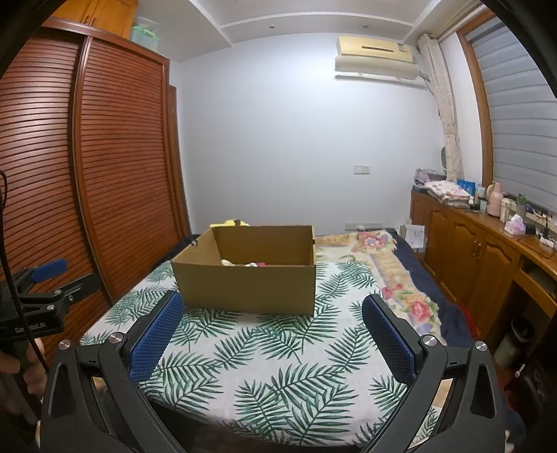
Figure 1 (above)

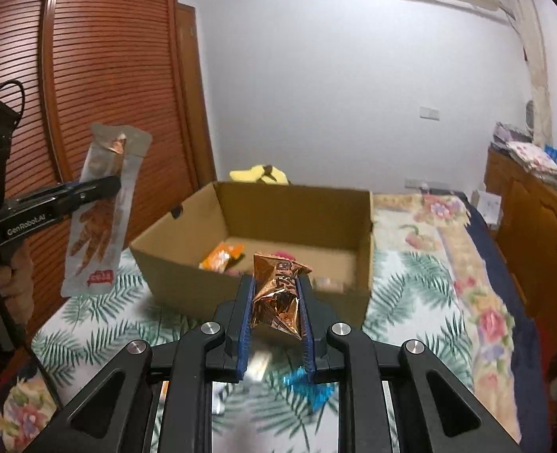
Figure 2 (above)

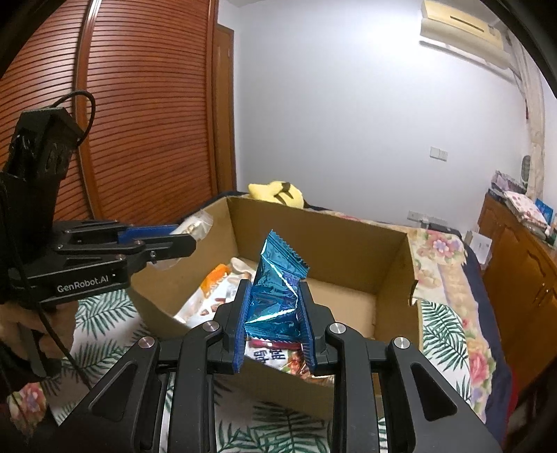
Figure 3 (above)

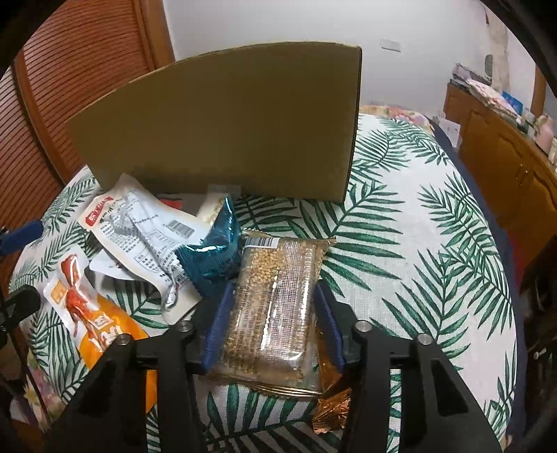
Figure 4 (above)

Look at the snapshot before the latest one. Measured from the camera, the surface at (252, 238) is 0.39m away.
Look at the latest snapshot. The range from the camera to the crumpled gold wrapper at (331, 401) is 0.08m.
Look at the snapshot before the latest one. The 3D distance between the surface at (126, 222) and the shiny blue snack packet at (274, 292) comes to 0.87m.
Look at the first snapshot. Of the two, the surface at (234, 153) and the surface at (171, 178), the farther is the surface at (234, 153).
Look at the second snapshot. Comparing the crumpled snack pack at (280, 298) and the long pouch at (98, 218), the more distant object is the long pouch.
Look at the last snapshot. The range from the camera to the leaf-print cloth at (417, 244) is 0.14m.
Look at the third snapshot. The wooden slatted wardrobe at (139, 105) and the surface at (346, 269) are 0.92m apart.
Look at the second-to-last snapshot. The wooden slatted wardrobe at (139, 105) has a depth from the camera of 0.63m.
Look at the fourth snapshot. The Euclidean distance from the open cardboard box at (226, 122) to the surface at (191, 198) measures 0.09m.
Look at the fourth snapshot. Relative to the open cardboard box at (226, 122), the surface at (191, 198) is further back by 0.07m.
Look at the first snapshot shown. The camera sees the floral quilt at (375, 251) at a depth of 1.26m.
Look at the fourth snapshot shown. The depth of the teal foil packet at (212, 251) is 0.12m.
